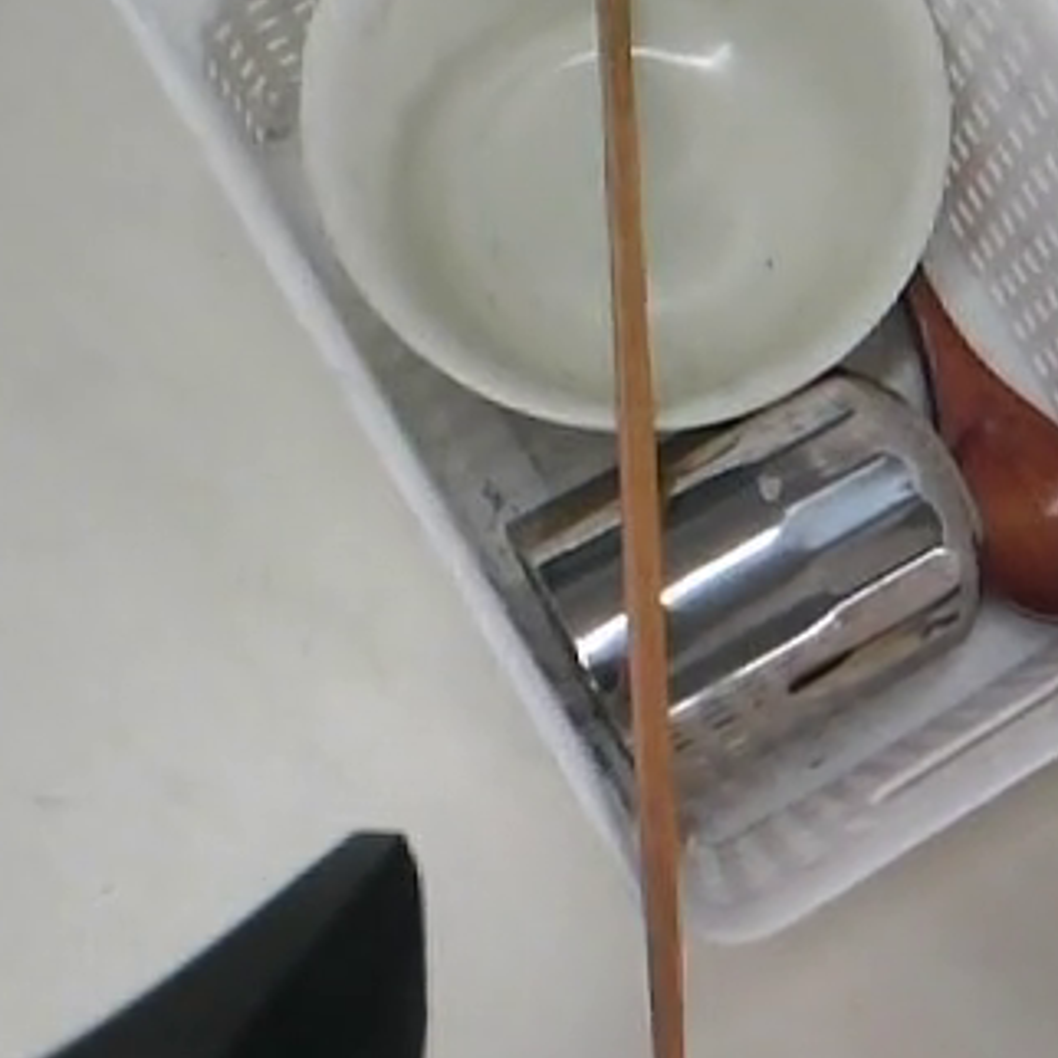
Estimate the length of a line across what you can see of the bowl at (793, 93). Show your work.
Real size: about 12.9 cm
Edges: (303, 129), (947, 129)
Size in pixels = 947 - 303 = 644 px
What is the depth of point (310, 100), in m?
0.317
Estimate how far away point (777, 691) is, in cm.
31.1
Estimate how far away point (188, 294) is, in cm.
36.7
